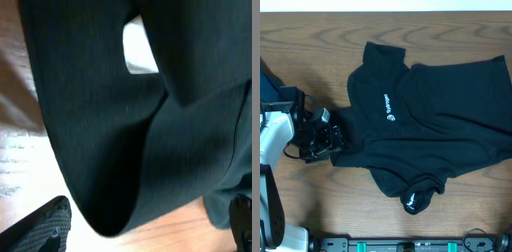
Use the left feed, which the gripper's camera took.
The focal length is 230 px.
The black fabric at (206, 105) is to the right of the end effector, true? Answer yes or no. Yes.
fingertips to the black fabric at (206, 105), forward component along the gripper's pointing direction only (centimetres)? About 5.8 centimetres.
